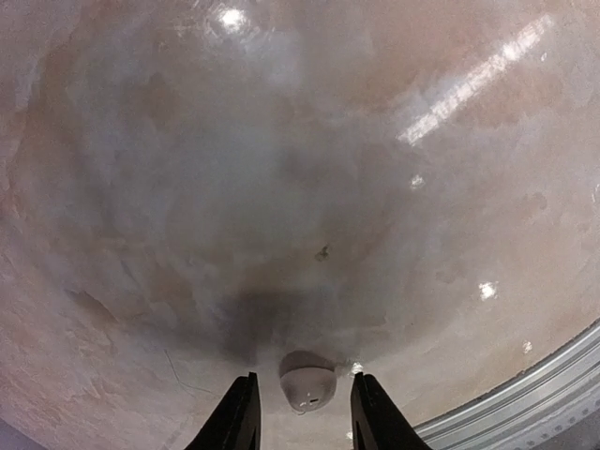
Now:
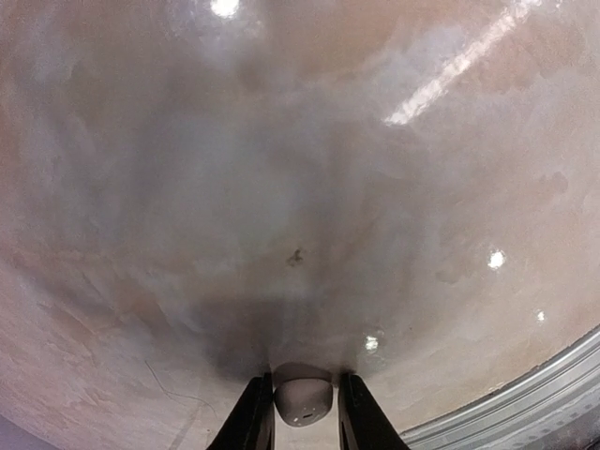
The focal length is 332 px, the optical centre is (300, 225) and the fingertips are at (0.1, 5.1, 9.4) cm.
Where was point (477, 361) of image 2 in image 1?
[468, 361]
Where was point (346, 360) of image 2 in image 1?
[352, 352]
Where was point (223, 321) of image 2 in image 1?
[248, 310]
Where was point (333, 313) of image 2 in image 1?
[346, 307]
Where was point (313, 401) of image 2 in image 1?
[318, 388]
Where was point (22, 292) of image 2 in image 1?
[50, 277]
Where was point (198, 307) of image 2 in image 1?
[228, 296]
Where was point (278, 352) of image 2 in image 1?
[291, 341]
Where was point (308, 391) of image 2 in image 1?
[314, 378]
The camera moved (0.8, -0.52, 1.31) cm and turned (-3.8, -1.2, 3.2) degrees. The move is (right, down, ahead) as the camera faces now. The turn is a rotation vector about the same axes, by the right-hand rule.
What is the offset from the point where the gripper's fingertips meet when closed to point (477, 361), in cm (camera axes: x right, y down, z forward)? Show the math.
In image 1: (468, 361)
Lens distortion: noticeable, but triangulation still works here
With the camera's turn undone = (468, 361) rotated by (3.8, 1.2, -3.2) degrees = (479, 328)
Shift in y = 328 - 361 = -33 px
Pixels from centre = 328 - 225 = 103 px
Depth = (focal length * move down - pixels from centre * move ahead) / shift = (332 * (-0.52) - 103 * 1.31) / (-33) = (-172.64 - 134.93) / (-33) = -307.57 / (-33) = 9.3 cm
Right of the camera ~ 5.9 cm
Down from the camera ~ 4.5 cm
Offset = (right, down, depth) - fingertips = (5.9, 4.5, 9.3) - (0.1, 5.1, 9.4) = (5.8, -0.6, -0.1) cm
Between the fingers? no
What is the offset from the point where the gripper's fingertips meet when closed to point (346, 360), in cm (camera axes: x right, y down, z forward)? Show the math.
In image 1: (352, 352)
Lens distortion: small
With the camera's turn undone = (352, 352) rotated by (3.8, 1.2, -3.2) degrees = (364, 325)
Shift in y = 325 - 360 = -35 px
Pixels from centre = 325 - 225 = 100 px
Depth = (focal length * move down - pixels from centre * move ahead) / shift = (332 * (-0.52) - 100 * 1.31) / (-35) = (-172.64 - 131) / (-35) = -303.64 / (-35) = 8.7 cm
Right of the camera ~ 1.3 cm
Down from the camera ~ 3.8 cm
Offset = (right, down, depth) - fingertips = (1.3, 3.8, 8.7) - (0.1, 5.1, 9.4) = (1.2, -1.3, -0.7) cm
Between the fingers? maybe
